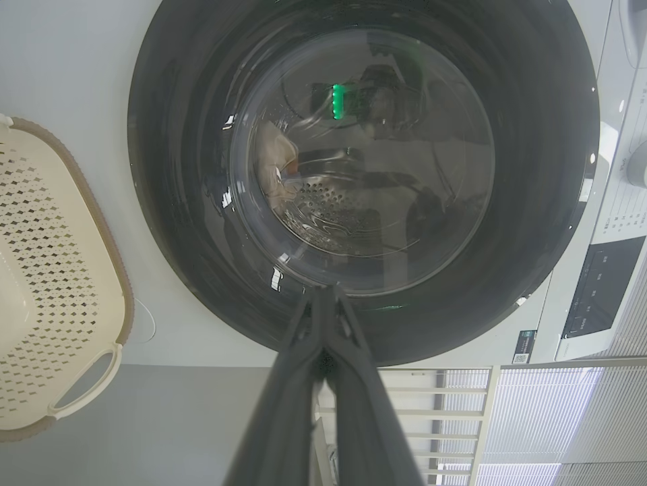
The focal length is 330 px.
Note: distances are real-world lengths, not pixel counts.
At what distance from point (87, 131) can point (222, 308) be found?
0.256m

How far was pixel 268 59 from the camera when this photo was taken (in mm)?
313

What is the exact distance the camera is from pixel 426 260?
38.8cm

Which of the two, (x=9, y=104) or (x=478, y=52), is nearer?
(x=478, y=52)

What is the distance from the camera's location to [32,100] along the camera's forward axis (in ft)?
1.175

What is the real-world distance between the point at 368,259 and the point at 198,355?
1.041 ft

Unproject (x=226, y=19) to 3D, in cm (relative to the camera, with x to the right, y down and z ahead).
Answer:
(-8.6, -19.7, 27.9)

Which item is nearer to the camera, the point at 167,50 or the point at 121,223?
the point at 167,50

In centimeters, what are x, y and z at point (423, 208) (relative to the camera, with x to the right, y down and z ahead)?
(11.6, -3.9, 37.5)

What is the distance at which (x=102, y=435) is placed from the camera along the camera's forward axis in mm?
541

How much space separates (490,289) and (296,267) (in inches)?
9.29

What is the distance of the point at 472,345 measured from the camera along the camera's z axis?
0.454 meters

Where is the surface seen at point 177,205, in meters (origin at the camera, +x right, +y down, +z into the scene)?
(-0.157, -0.040, 0.352)

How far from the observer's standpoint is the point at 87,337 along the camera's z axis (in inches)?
16.50

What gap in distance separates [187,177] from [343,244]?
199 mm

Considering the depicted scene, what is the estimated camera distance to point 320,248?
1.406 ft

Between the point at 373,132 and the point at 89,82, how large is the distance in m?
0.312

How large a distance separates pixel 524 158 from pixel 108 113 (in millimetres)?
441

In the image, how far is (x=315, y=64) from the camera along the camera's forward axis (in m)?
0.325

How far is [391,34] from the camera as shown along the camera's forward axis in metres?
0.303

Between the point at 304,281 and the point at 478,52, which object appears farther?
the point at 304,281
